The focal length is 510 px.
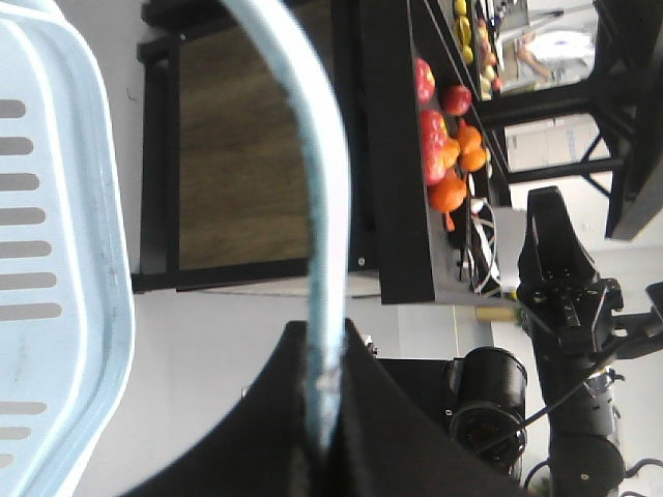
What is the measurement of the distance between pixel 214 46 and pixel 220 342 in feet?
2.912

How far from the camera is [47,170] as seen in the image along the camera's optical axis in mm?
238

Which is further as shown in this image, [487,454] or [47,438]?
[487,454]

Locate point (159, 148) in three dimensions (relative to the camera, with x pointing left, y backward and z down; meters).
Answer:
(0.428, -1.366, -0.213)

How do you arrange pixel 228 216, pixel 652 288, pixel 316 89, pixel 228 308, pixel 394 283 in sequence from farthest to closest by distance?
pixel 228 308, pixel 228 216, pixel 394 283, pixel 652 288, pixel 316 89

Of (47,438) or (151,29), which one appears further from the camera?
(151,29)

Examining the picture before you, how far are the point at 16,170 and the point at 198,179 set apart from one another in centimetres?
104.3

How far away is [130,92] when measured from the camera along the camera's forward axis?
130.0cm

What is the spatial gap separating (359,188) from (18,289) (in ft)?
2.629

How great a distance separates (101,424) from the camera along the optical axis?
256 mm

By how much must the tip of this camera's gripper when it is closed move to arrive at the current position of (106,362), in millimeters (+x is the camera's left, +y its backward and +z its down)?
(106, -134, 37)

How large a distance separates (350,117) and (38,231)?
2.856ft

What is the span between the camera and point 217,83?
127.2cm

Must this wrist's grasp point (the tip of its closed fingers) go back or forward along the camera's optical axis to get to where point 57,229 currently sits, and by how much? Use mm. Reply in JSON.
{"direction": "forward", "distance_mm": 122}

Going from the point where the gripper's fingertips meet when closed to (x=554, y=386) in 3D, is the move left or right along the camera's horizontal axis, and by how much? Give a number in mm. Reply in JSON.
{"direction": "right", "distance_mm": 191}

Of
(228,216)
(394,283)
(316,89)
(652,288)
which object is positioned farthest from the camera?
(228,216)

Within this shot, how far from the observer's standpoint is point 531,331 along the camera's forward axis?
0.425m

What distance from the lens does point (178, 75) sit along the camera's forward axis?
1.339 metres

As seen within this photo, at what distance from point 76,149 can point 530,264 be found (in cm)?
34.0

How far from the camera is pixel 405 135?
986 mm

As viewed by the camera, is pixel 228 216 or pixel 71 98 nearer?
pixel 71 98

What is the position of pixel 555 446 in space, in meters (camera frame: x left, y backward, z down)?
(-0.198, -0.432, 0.183)

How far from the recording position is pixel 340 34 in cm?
112.0

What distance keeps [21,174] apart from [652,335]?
0.439 m

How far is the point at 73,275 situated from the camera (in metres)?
0.248

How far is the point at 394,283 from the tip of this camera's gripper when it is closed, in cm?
84.3

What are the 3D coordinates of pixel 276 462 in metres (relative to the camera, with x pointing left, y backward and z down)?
(0.005, -0.065, 0.030)
